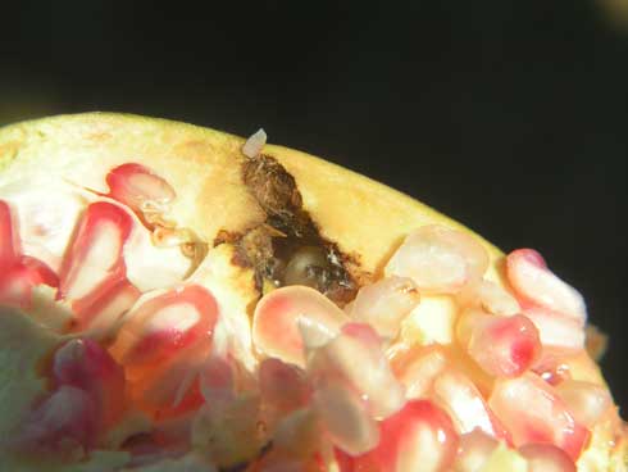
1. Estimate the camera's range to the red aril at pixel (167, 345). (in cm) No need to be exact. Spell it out.
Eleven centimetres
2. Estimate the camera's range to the pale pink aril at pixel (438, 259). (in cm) No need to be exact. Spell it out.
Twelve centimetres
3. Estimate the camera's range to point (345, 399). (in cm) No need to be exact. Spell it out.
Ten centimetres
4. Estimate the camera's range to point (57, 402). (in cm) No need to be exact. Spell it out.
Eleven centimetres
5. Estimate the camera's range to point (23, 178). (in cm) No need to be exact. Spell it out.
Twelve centimetres
6. Estimate the camera's range to point (244, 189). (in cm) No need to be exact. Spell it out.
Twelve centimetres
